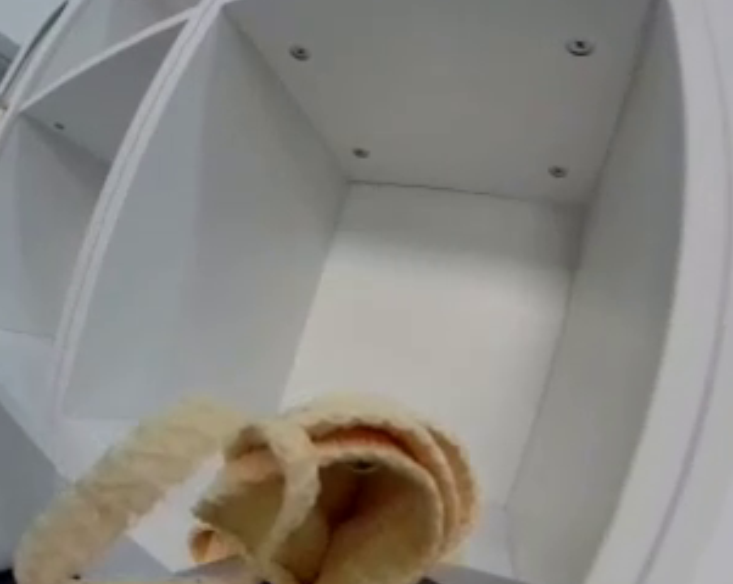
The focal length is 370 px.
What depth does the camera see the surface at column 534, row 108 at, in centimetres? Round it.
Somewhere near 24 centimetres.

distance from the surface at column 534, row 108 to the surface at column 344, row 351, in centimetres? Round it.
The distance is about 27 centimetres.

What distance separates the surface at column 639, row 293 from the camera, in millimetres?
Maybe 122 millimetres.

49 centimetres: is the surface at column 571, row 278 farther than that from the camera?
No

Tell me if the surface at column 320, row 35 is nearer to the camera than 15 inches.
Yes

